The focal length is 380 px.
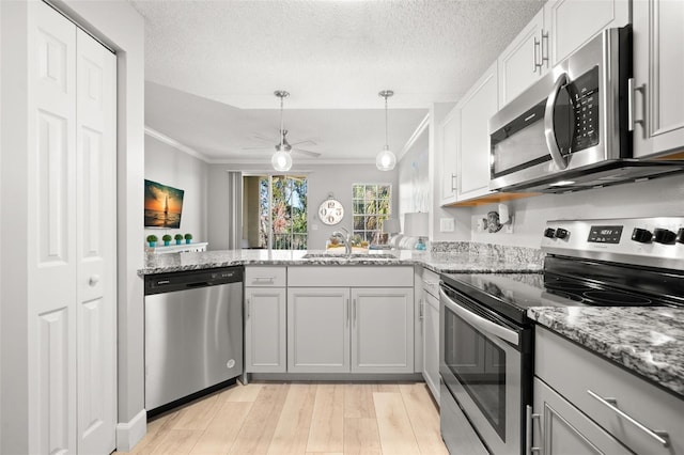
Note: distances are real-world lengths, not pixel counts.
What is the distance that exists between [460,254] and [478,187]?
968 millimetres

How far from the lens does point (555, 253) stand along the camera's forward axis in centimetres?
181

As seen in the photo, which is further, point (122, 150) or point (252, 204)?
point (252, 204)

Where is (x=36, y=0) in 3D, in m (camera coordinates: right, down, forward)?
(-1.15, -0.86, 1.42)

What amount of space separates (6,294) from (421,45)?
2587mm

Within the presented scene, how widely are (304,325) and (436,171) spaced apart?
5.84 ft

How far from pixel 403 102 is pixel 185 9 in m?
2.12

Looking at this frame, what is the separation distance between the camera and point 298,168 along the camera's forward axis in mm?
7836

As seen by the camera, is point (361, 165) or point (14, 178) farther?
point (361, 165)

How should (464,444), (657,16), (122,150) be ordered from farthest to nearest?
(122,150) > (464,444) > (657,16)

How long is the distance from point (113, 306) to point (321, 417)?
4.26 feet

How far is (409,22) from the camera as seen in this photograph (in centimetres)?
229

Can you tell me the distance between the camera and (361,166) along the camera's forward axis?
791 cm

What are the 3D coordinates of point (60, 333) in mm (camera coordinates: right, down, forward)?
(-1145, 432, 1525)

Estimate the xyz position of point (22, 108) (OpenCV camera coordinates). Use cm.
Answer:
(-115, -43, 135)

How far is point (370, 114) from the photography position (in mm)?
4676

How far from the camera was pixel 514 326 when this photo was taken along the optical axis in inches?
43.9

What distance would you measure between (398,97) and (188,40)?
1.91 meters

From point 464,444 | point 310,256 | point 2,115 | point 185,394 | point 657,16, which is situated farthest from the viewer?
point 310,256

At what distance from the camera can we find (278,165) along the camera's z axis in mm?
3879

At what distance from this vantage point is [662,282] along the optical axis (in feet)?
4.01

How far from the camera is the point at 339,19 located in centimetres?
225

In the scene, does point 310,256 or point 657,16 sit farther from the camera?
point 310,256
